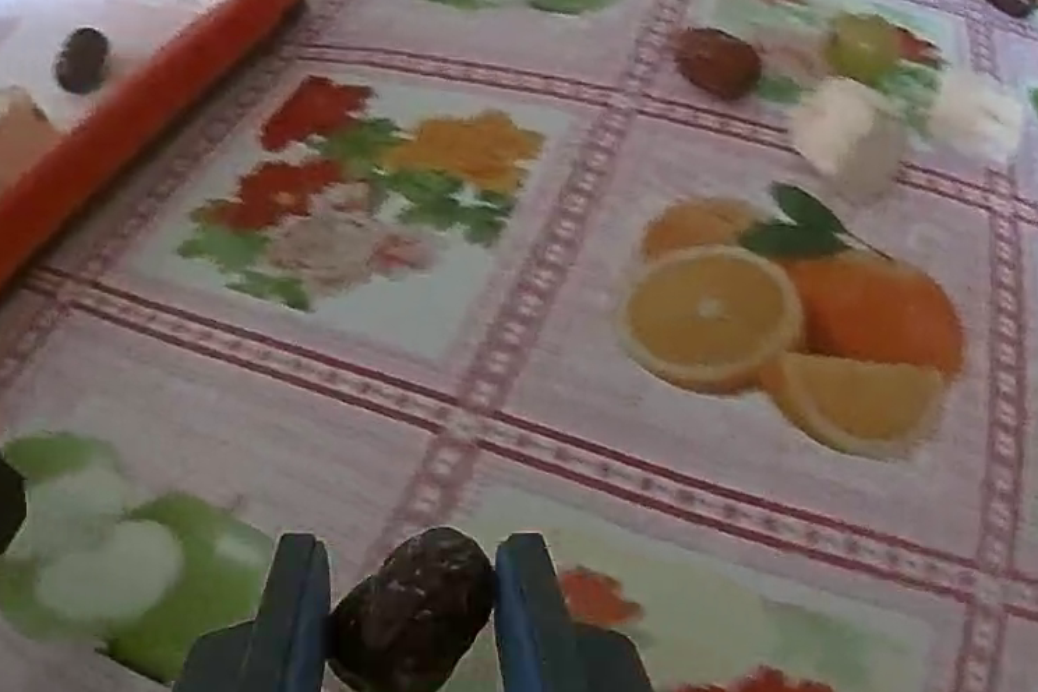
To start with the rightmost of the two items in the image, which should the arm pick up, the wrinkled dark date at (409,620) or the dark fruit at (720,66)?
the dark fruit

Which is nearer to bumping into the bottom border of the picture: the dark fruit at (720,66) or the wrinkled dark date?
the wrinkled dark date

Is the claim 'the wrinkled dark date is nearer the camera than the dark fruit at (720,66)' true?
yes

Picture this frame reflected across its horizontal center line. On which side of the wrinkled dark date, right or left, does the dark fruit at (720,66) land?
right

